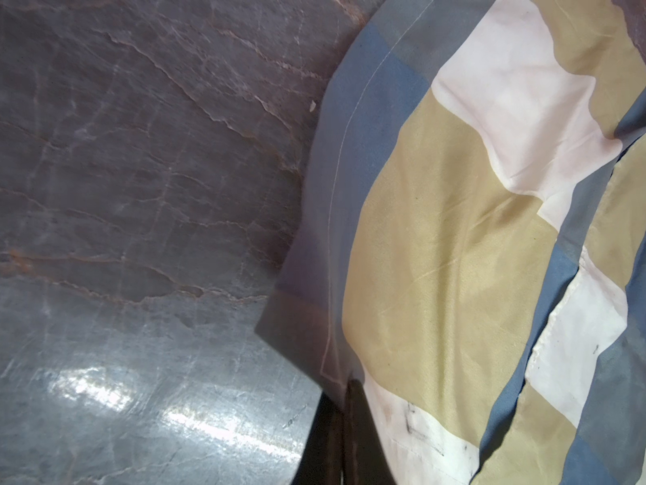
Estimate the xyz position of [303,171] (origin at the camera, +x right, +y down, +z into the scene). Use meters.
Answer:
(-0.011, -0.039, 0.160)

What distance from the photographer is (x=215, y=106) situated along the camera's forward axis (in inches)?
5.73

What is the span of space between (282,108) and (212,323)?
116mm

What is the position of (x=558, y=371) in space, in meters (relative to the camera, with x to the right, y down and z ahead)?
(0.201, 0.103, 0.216)

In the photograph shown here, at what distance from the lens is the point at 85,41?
5.06 inches

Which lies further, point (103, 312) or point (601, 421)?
point (601, 421)

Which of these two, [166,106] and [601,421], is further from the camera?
[601,421]

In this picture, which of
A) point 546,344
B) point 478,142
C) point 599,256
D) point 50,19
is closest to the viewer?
point 50,19

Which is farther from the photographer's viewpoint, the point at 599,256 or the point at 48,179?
the point at 599,256

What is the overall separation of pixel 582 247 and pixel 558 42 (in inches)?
6.53

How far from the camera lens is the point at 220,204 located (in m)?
0.147

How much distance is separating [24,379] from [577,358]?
0.367 m

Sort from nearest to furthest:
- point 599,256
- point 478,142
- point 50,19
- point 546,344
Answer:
point 50,19 → point 478,142 → point 546,344 → point 599,256

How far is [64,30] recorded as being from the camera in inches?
4.97

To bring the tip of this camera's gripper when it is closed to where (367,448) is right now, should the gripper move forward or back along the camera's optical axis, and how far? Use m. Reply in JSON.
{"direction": "back", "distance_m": 0.031}

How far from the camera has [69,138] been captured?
128mm

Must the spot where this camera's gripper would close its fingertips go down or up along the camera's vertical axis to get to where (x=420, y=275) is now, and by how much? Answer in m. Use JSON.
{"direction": "up", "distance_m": 0.030}

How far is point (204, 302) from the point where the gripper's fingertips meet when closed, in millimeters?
87

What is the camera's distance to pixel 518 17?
19.6cm

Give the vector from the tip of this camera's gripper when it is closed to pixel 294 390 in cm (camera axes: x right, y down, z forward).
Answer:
(-2.4, 3.1, 6.5)

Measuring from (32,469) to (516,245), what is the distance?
292mm

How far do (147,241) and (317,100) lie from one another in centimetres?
11.6

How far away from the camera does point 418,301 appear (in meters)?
0.171

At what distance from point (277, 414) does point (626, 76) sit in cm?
42.8

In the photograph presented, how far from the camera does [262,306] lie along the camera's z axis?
155 mm

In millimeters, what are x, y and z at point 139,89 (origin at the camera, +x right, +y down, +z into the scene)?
(-86, -68, 135)

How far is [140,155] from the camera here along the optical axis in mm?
136
